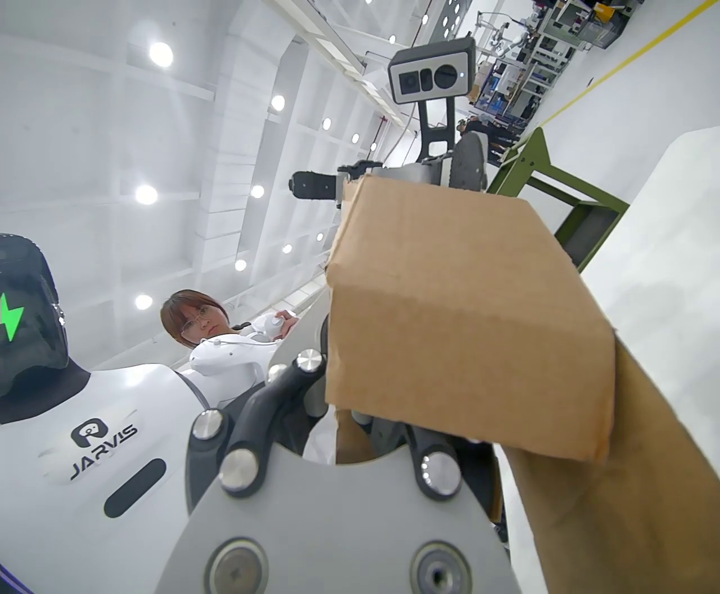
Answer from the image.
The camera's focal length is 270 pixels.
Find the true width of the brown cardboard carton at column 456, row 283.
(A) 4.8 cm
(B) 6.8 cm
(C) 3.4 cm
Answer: B
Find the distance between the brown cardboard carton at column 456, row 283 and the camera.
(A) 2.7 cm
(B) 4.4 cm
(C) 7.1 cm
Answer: C
